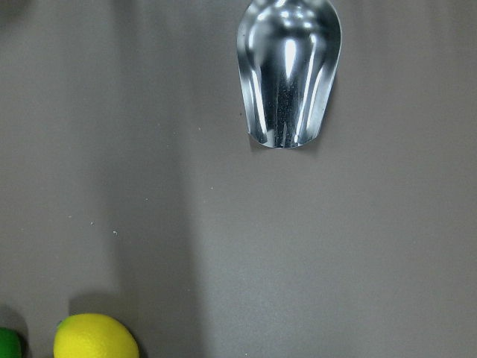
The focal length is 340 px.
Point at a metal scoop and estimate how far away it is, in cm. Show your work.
Pixel: (288, 39)
Opposite edges: (240, 73), (335, 73)
Size in pixels = 335 − 240 = 95 px
Real size ≈ 9.1 cm
Distance from the camera = focal length × real size / size in pixels = 340 × 9.1 / 95 = 32.6 cm
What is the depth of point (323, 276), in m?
0.36
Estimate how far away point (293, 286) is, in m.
0.37
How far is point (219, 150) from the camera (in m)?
0.36
